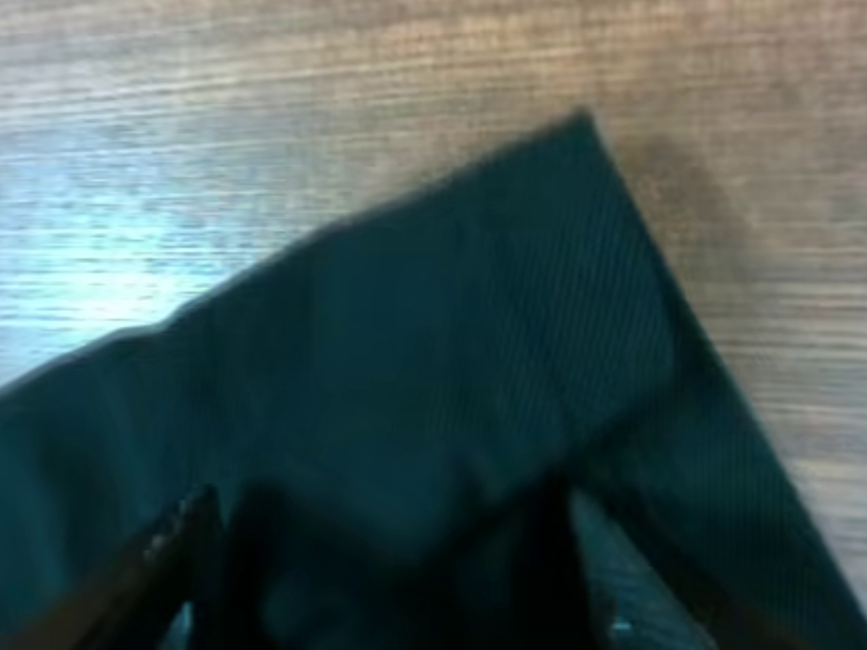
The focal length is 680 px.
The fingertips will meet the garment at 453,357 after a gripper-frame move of 7 mm to the right, 14 mm up and 21 mm forward.
